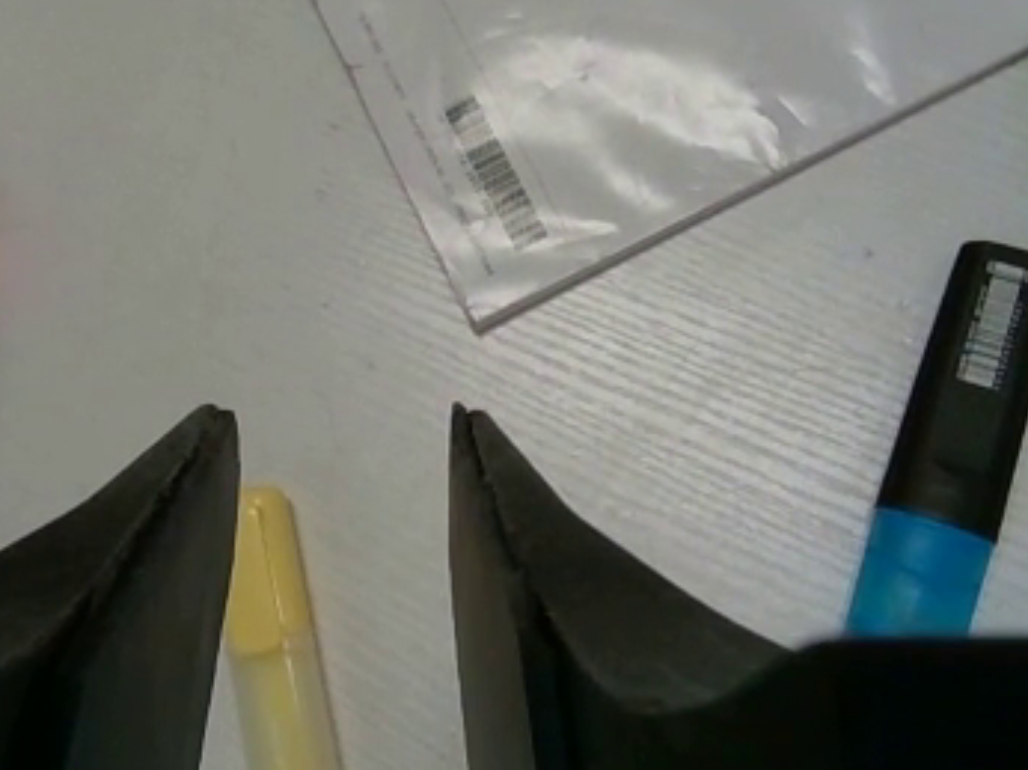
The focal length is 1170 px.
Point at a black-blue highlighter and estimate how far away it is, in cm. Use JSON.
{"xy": [952, 441], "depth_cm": 27.6}
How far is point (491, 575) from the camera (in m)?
0.096
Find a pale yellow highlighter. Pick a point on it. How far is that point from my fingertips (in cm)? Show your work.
Where the fingertips would meet: at (340, 438), depth: about 14.9 cm
Pale yellow highlighter: at (277, 720), depth: about 30.0 cm
Forward = object depth - fingertip depth = 30.0 - 14.9 = 15.1 cm
Right of the fingertips: about -2.3 cm
Down from the fingertips: about 9.0 cm
Distance = sqrt(forward^2 + right^2 + down^2) = sqrt(15.1^2 + (-2.3)^2 + 9.0^2) = 17.7 cm
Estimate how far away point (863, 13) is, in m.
0.322
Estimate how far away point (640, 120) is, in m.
0.331
